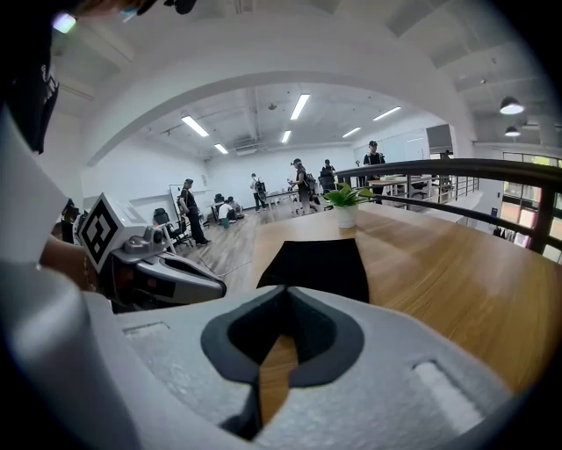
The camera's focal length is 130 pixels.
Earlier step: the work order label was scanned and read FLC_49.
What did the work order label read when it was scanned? FLC_49
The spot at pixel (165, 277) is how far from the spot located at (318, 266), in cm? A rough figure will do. ~31 cm
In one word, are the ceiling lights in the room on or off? On
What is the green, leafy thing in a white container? It is a small potted plant.
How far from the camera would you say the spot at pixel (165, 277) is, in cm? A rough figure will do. ~10 cm
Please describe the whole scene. A gripper is held at a wooden tabletop with a black item and a small potted plant on it. Beyond a dark railing and the table is a large white room with a wood-look floor, where several people are standing. Long ceiling lights shine overhead, and there are windows on the right.
